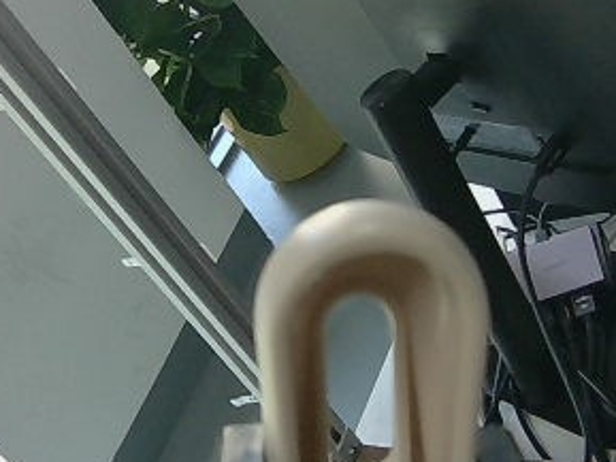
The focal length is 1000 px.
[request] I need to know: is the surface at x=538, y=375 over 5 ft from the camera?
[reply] No
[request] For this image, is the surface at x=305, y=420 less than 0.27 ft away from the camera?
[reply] No
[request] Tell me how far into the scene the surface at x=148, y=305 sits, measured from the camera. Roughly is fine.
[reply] In camera coordinates, the surface at x=148, y=305 has a depth of 7 ft.
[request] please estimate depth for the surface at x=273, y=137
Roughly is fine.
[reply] The distance between the lens and the surface at x=273, y=137 is 8 ft.
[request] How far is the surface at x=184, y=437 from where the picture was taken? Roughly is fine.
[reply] Judging by eye, the surface at x=184, y=437 is 7 ft from the camera.
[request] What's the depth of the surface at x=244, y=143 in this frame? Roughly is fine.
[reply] The photo places the surface at x=244, y=143 at a depth of 8 ft.
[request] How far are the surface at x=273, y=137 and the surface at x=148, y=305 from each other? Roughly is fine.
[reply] The actual distance between the surface at x=273, y=137 and the surface at x=148, y=305 is close to 2 ft.
